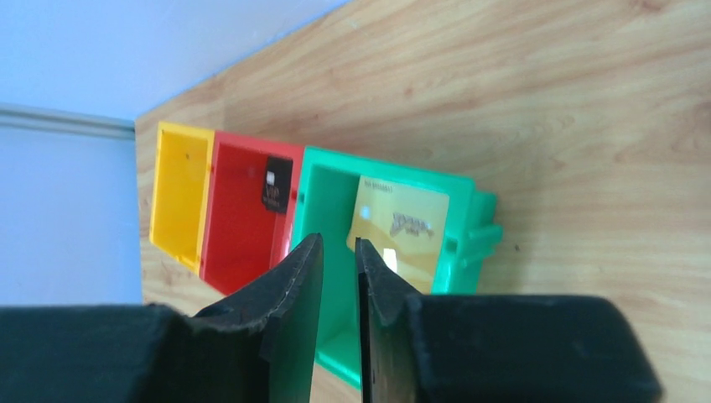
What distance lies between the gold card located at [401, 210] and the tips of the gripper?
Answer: I estimate 112 millimeters.
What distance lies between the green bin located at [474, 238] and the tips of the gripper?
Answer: I estimate 81 millimeters.
